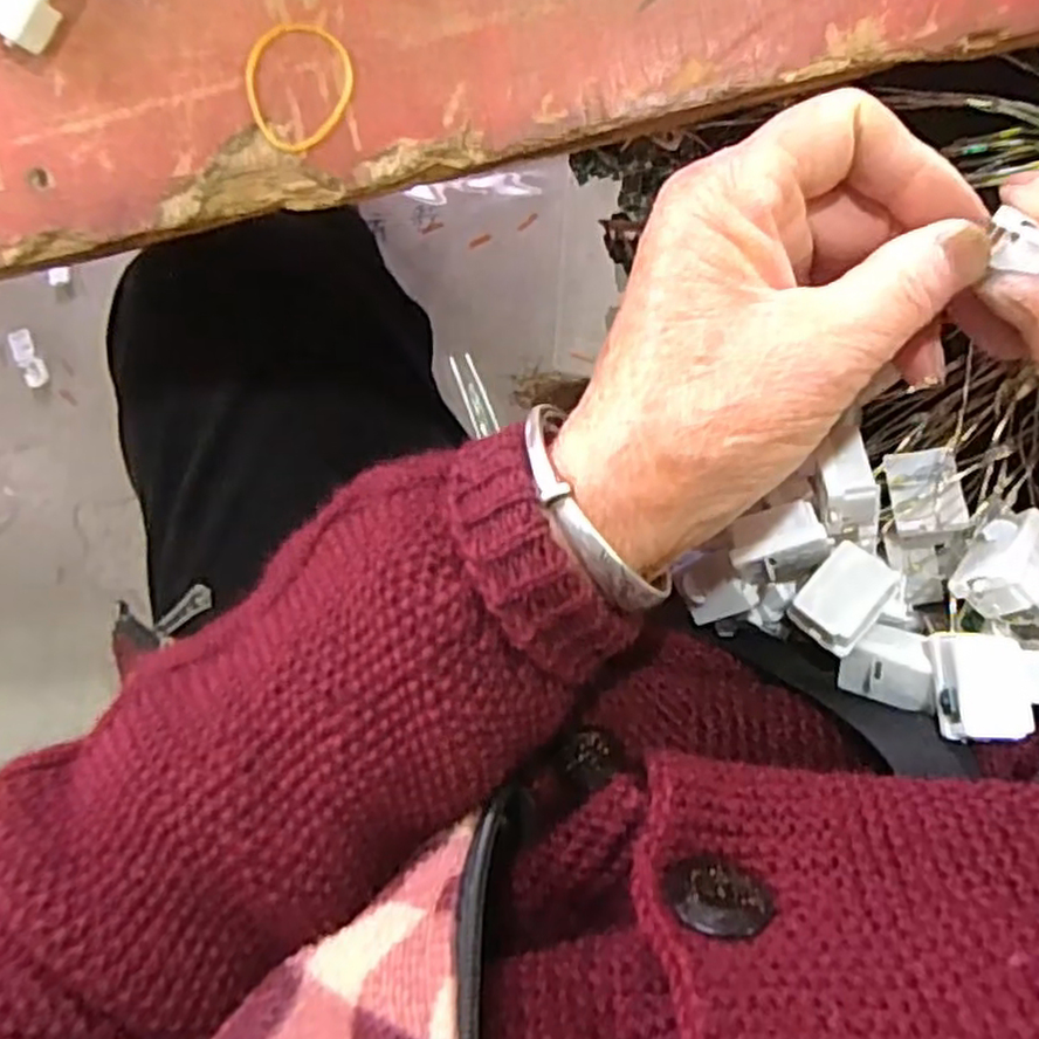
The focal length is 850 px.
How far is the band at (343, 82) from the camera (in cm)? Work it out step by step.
Edges: (299, 23), (299, 157)
True span ≈ 3.5 cm
Span in the image = 157 - 23 = 134 px
Distance = focal length · true span / span in the image = 850 · 3.5 / 134 = 22.2 cm
